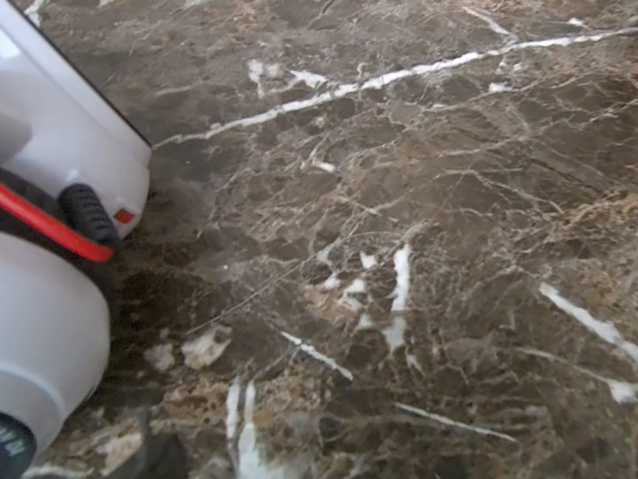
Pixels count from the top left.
How far does the spot at 415,476 lie from the point of view of this shot? Give it in m. The camera is 0.148 m from the spot at 415,476.
How far does the spot at 575,296 lie from the point of view of this shot? Give it in m. The camera is 0.162 m from the spot at 575,296.
How far does the spot at 545,393 lie from the point of view of this shot? Give it in m. The camera is 0.150 m from the spot at 545,393.
How far does the spot at 74,165 lie from the point of view of this shot? Give it in m. The camera is 0.152 m from the spot at 74,165.
